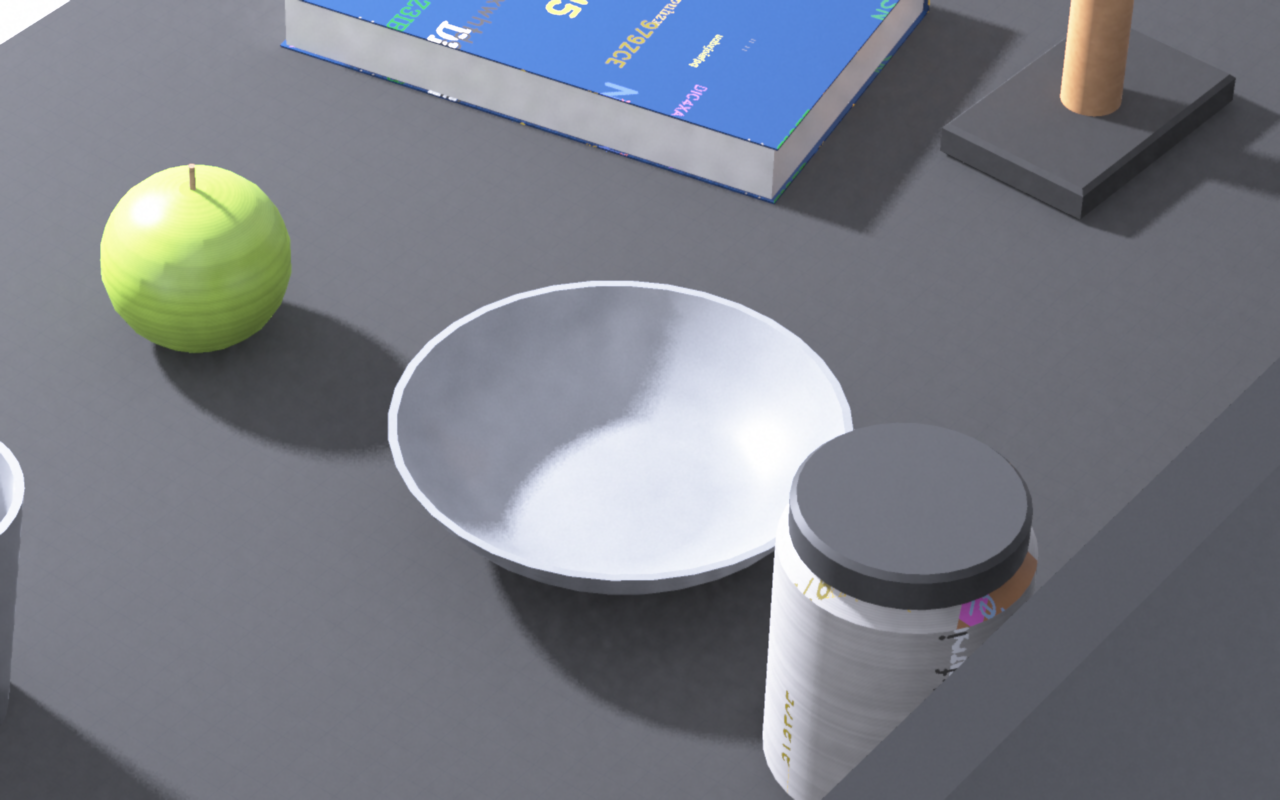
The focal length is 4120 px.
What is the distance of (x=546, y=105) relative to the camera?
1623 mm

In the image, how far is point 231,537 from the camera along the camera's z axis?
1.439m

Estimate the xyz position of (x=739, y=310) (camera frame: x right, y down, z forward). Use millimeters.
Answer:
(36, -32, 1486)

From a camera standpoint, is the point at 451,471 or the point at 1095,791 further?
the point at 451,471

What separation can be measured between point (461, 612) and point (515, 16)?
1.062 ft

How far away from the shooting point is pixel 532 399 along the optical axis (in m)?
1.485

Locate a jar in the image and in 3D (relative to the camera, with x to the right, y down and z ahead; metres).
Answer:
(885, 588), at (0.076, 0.058, 1.266)

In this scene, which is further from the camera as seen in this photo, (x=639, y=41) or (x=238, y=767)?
(x=639, y=41)

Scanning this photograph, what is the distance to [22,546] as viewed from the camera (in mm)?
1432

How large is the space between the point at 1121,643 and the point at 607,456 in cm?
57.8

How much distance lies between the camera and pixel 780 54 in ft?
5.344

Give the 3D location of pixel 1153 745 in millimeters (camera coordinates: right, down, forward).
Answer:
(119, 80, 954)

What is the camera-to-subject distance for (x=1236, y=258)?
1.579m

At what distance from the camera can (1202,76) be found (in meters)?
1.646

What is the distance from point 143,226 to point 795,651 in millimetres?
321

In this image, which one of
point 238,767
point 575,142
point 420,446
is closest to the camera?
point 238,767

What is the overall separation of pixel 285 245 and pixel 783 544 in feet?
0.934

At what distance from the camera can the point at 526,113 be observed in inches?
64.20
